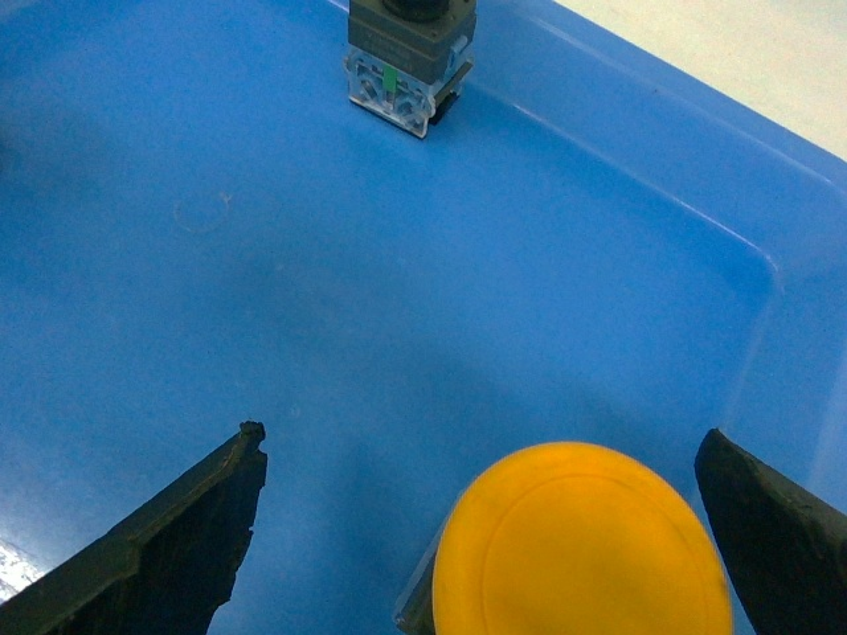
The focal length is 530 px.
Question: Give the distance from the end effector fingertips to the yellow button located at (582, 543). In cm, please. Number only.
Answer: 3.5

